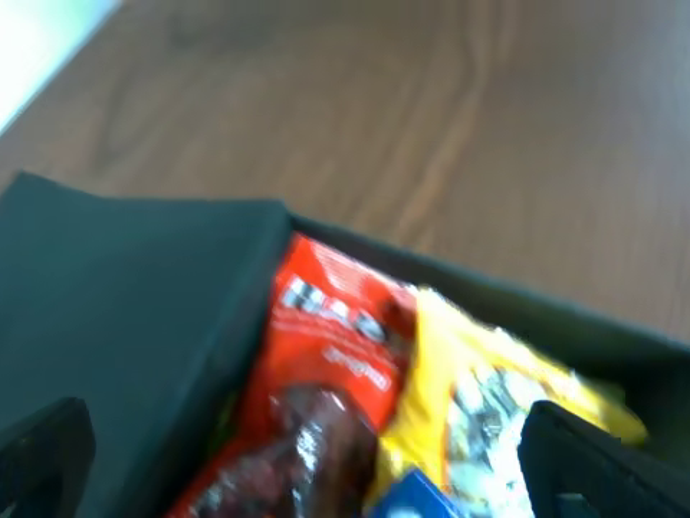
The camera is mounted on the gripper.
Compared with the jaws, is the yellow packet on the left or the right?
right
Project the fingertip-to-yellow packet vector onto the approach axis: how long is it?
7.9cm
